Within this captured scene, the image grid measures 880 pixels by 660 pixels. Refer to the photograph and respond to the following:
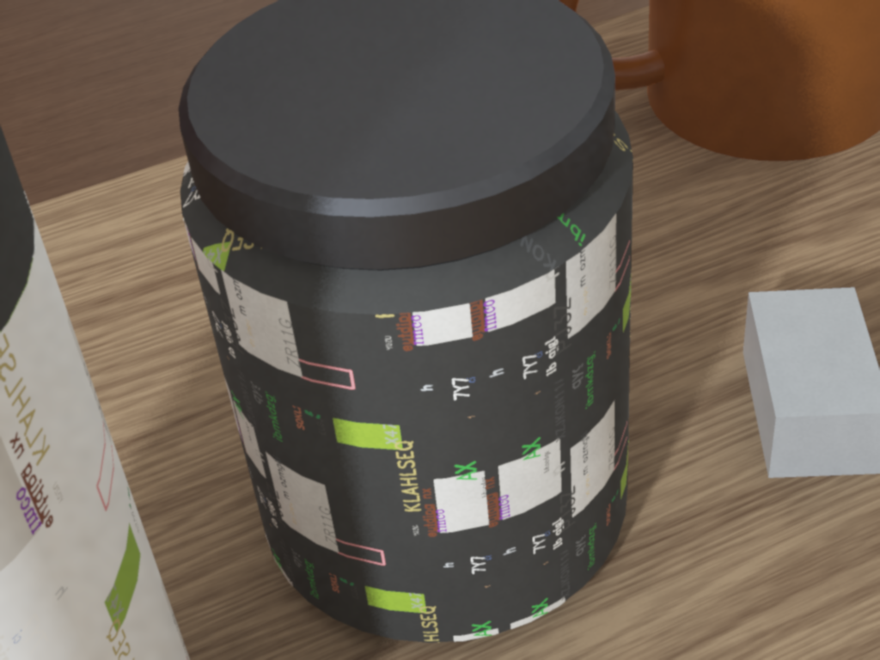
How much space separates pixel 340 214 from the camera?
0.223m

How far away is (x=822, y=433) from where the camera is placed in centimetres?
31.8

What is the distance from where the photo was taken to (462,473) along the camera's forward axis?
0.259 m

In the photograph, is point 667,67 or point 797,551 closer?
point 797,551

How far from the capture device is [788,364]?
32.7cm

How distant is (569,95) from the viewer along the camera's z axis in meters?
0.239

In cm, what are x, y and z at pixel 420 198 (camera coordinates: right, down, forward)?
(-0.3, -2.1, 22.2)

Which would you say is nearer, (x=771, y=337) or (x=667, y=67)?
(x=771, y=337)

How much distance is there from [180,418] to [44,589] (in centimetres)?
18.2

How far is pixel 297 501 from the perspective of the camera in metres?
0.278

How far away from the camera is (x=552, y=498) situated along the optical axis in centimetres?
27.5

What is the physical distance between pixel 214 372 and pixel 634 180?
0.459 ft

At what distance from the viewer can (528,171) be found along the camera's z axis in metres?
0.226

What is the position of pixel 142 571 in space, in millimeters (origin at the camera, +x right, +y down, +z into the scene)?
(-45, 36, 208)

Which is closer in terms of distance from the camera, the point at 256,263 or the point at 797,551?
the point at 256,263

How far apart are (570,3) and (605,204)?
0.171 m

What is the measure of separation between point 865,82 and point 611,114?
19.3 centimetres
